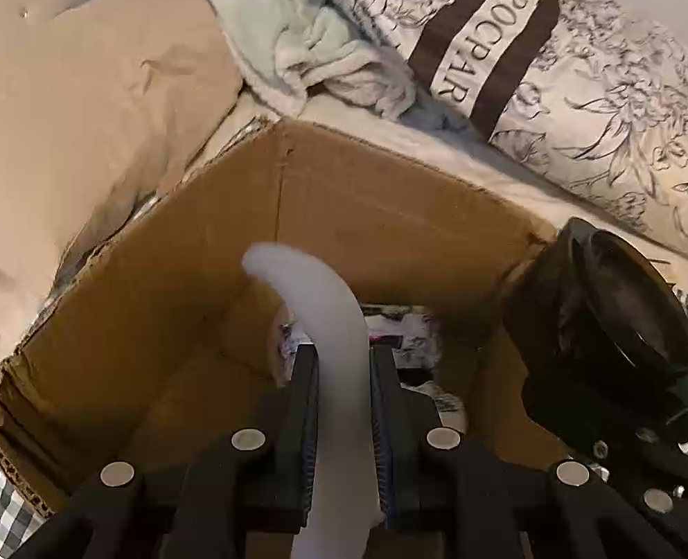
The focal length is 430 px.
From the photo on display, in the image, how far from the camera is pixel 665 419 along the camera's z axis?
3.38 inches

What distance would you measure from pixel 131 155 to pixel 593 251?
0.358 metres

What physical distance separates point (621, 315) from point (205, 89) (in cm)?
51.2

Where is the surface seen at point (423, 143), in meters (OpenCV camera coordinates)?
(0.115, -0.193, 0.584)

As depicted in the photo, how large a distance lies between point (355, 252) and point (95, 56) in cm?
38.0

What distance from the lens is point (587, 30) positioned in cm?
44.9

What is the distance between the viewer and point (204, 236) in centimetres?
25.4

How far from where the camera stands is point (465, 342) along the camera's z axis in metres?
0.354

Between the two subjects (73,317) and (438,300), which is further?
(438,300)

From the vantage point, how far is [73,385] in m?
0.175

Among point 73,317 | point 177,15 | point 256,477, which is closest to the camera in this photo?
point 256,477

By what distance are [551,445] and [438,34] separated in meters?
0.456

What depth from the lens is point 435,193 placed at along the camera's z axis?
0.887 ft

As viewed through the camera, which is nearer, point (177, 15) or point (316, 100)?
point (177, 15)

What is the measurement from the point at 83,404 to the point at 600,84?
600 millimetres

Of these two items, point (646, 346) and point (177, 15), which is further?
point (177, 15)

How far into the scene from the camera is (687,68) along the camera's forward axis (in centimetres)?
52.4

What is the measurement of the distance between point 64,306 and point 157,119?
290mm

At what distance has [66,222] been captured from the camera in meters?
0.262

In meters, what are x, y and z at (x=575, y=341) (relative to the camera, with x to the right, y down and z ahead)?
(0.058, 0.016, 0.096)

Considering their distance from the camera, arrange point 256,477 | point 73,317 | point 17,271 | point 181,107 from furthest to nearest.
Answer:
point 181,107
point 17,271
point 73,317
point 256,477

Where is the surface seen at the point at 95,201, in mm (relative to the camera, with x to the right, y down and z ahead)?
(-192, -57, 288)

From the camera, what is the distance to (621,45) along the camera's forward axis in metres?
0.490
